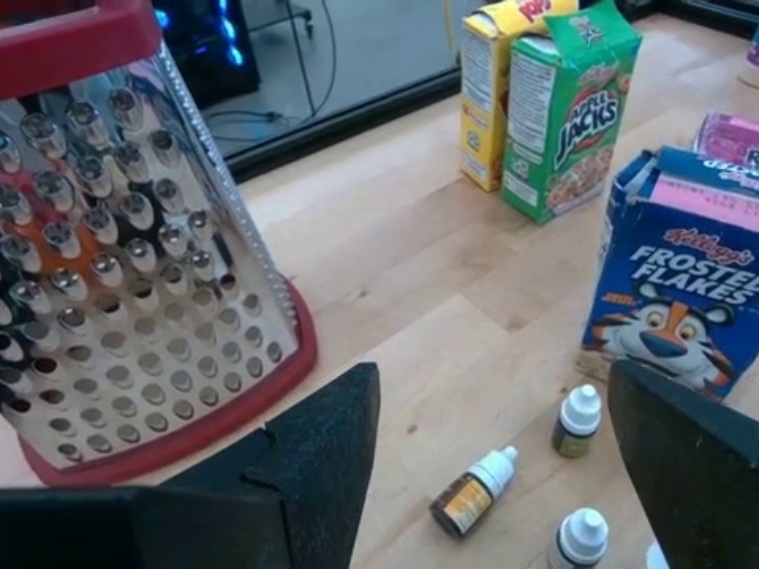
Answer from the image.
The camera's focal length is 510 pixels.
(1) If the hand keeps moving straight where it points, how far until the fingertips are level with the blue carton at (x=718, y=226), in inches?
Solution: Close to 3.4 inches.
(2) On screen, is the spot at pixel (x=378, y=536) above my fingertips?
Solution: No.
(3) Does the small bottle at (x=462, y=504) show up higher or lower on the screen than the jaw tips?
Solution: In the photo, the small bottle at (x=462, y=504) appears lower than the jaw tips.
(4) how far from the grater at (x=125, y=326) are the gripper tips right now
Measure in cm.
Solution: Distance is 17.4 centimetres.
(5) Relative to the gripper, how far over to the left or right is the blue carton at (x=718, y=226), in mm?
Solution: Something like 90 millimetres to the right.
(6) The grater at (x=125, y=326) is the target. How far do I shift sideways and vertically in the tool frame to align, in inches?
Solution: Go 5.6 inches to the left and 1.2 inches down.
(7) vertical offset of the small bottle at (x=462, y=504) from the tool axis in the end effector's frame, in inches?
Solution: Move the gripper 4.2 inches down.
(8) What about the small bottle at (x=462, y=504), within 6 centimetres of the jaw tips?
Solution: no
